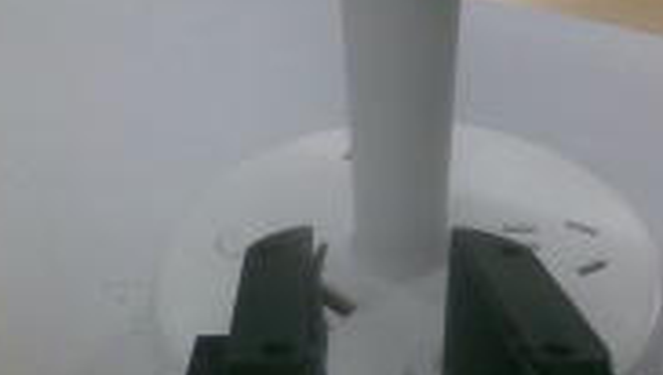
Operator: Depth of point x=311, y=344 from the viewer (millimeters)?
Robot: Roughly 81 mm.
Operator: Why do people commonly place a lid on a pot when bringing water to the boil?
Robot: A lid keeps heat in, so the water boils sooner.
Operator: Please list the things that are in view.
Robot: In view are a pale upright post, a round white base, several small dark pieces, two dark gripper jaws and a pale surface.
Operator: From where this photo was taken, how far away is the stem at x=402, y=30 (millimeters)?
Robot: About 142 mm.
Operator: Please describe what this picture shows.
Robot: The picture shows two dark gripper jaws in front of a pale upright post that rises from a round white base with small dark pieces scattered on it.
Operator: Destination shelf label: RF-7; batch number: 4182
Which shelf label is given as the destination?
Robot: The destination shelf label is RF-7.
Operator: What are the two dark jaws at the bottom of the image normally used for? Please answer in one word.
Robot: Gripping
